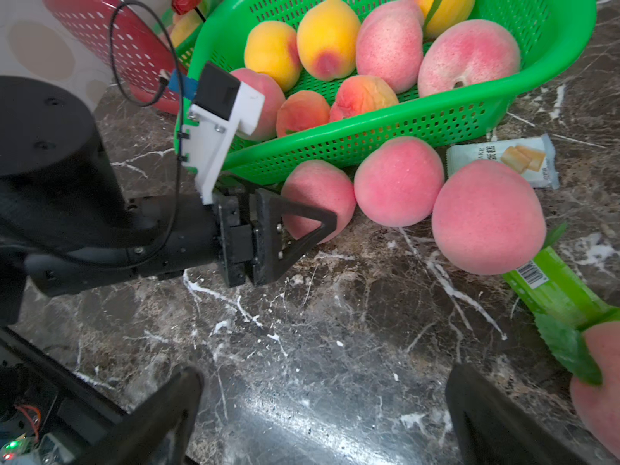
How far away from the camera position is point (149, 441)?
0.236 ft

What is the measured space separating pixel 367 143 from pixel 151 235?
193 millimetres

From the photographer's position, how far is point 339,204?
0.795ft

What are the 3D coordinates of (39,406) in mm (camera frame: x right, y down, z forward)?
(-362, 218, 375)

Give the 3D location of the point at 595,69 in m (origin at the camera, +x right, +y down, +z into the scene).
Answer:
(0.278, -0.148, 0.234)

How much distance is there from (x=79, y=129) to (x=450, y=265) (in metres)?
0.27

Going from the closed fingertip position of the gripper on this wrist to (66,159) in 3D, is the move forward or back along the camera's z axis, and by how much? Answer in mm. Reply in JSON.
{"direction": "forward", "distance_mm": 22}

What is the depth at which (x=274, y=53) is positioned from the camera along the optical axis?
0.33m

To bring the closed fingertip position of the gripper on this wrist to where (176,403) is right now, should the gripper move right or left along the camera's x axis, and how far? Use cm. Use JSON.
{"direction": "left", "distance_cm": 4.8}

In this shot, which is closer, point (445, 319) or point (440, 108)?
point (440, 108)

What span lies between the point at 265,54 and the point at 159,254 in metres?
0.27

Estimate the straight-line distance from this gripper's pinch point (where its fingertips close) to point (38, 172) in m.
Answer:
0.14

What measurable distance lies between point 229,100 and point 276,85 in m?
0.14

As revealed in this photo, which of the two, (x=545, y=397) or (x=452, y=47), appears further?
(x=452, y=47)

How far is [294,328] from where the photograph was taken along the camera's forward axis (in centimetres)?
27.7

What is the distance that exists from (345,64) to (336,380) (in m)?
0.33

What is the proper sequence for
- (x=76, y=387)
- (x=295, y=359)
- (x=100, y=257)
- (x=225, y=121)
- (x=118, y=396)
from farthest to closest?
(x=76, y=387)
(x=118, y=396)
(x=295, y=359)
(x=225, y=121)
(x=100, y=257)

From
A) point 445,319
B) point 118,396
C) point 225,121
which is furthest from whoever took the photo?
point 118,396

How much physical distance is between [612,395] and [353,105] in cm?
25.3

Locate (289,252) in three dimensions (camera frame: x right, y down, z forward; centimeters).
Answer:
(-1.6, 1.6, 21.8)

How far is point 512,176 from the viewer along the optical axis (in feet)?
0.57

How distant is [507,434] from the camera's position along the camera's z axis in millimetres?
63

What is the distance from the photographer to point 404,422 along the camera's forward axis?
213 mm

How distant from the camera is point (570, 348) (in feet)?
0.52

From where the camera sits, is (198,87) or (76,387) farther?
(76,387)

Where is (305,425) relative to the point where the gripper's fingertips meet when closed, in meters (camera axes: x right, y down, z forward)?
(-0.010, 0.117, 0.148)

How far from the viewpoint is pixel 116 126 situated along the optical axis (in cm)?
57.8
